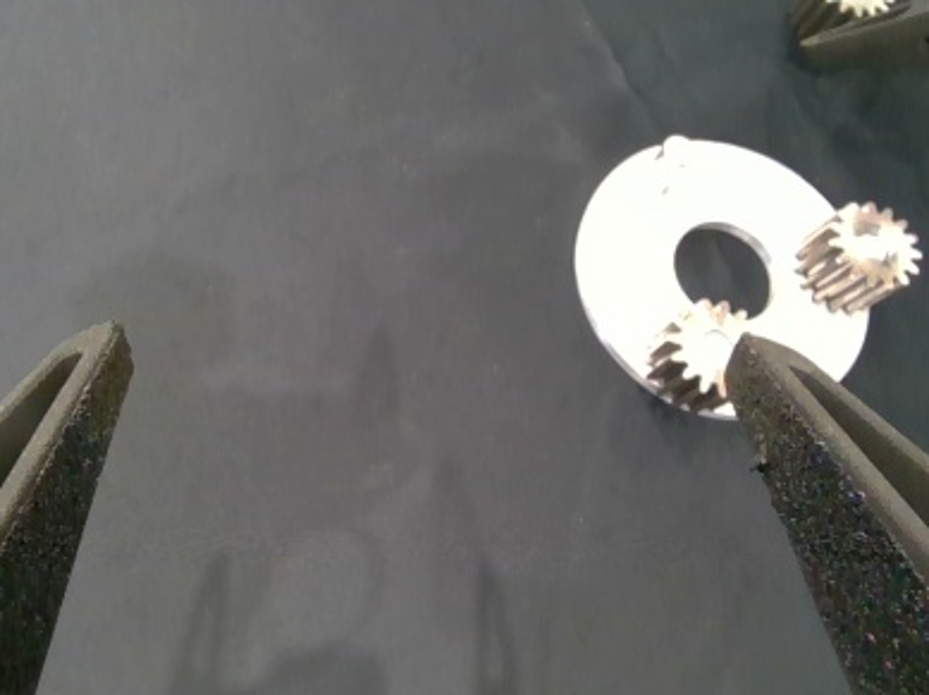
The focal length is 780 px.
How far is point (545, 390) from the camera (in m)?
0.332
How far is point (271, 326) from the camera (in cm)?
32.8
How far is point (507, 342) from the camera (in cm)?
33.7
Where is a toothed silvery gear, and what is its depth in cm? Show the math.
Pixel: (856, 256)
Opposite edges: (828, 223), (887, 295)
Size in pixels = sqrt((887 - 828)^2 + (295 - 223)^2) = 93 px
Actual size: about 2.6 cm
Distance from the camera = focal length * actual size / size in pixels = 780 * 2.6 / 93 = 21.8 cm
